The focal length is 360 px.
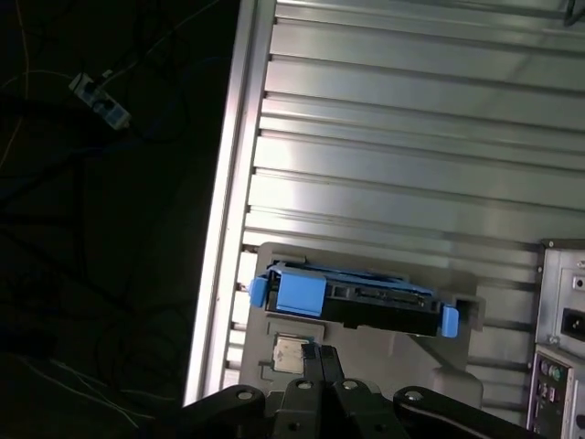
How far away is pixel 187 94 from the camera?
122.1 cm

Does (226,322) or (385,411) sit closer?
(385,411)

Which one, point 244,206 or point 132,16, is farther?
point 132,16

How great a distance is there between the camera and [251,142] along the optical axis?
37.0 centimetres

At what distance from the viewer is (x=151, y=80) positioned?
4.015 ft

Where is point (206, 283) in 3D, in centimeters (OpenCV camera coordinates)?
(-8.8, 6.0, 36.8)

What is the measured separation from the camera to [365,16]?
0.373 m

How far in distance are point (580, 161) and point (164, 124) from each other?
115.7cm

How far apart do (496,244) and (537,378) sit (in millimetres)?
129

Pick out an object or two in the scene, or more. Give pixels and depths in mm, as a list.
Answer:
- disk (366, 297): 210 mm
- desk (411, 174): 365 mm

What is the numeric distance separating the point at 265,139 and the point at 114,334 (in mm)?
1109

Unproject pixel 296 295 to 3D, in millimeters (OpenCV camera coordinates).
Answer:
(2, 41, 206)

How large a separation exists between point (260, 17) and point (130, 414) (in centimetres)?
129.9

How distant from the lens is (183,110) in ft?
4.001

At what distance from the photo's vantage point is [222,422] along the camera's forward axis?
96 mm

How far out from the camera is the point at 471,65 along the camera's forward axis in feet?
1.204

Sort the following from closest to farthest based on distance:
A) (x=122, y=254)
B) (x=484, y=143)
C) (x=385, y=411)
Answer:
(x=385, y=411) → (x=484, y=143) → (x=122, y=254)

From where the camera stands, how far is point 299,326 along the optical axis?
0.346 m
